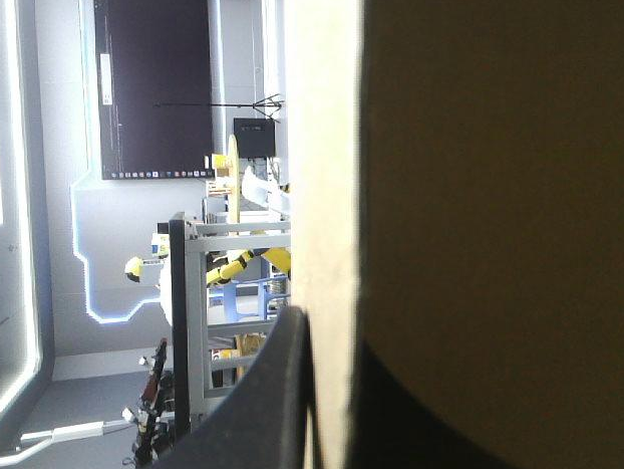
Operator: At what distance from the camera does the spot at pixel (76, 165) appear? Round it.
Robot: It's 4.3 m away.
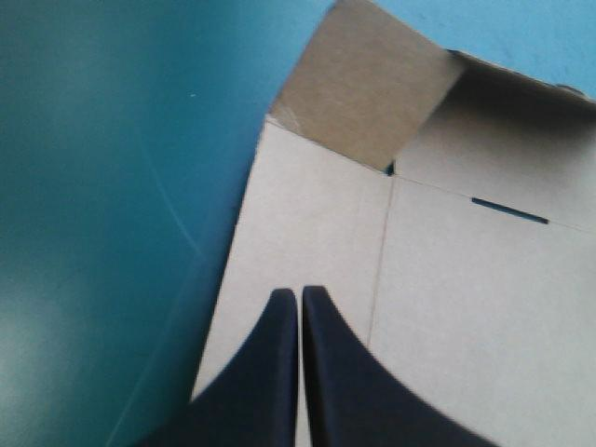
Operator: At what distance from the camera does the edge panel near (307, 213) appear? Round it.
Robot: It's 0.3 m away.
